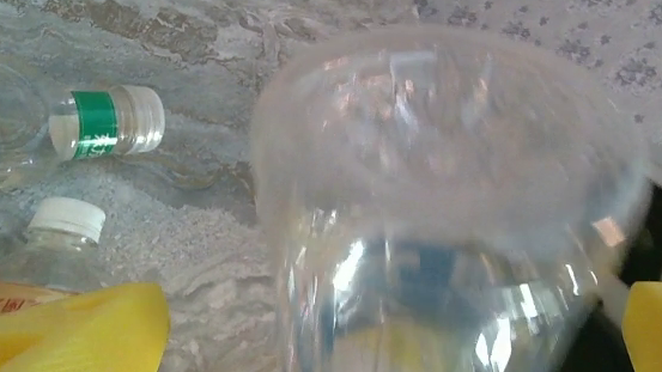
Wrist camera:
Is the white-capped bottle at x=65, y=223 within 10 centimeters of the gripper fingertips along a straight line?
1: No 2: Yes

1

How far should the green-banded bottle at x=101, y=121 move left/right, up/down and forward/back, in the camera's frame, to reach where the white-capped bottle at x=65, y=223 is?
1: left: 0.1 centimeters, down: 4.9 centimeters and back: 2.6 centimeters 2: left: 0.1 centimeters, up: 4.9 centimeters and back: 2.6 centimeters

1

